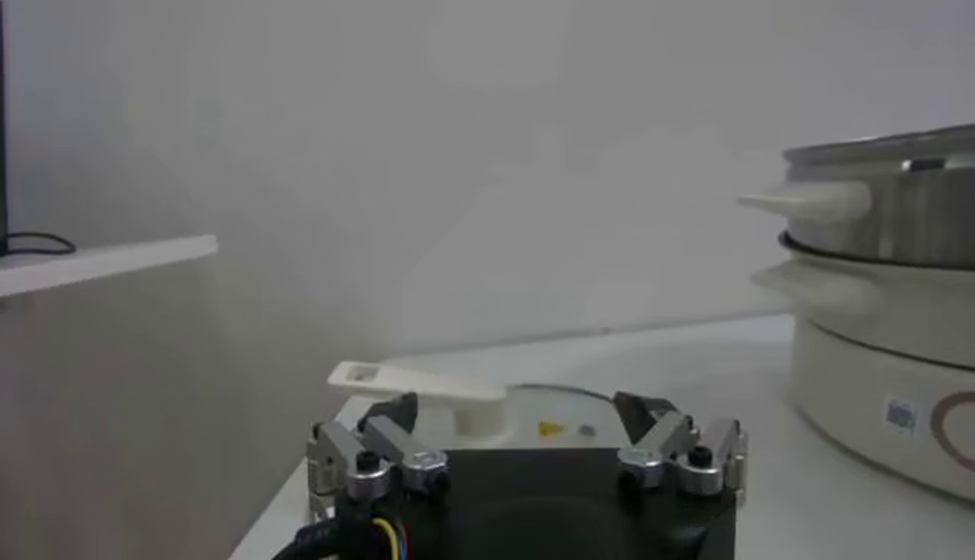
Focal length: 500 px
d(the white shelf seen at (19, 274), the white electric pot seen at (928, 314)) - 22.2 in.
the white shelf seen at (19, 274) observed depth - 12.9 in.
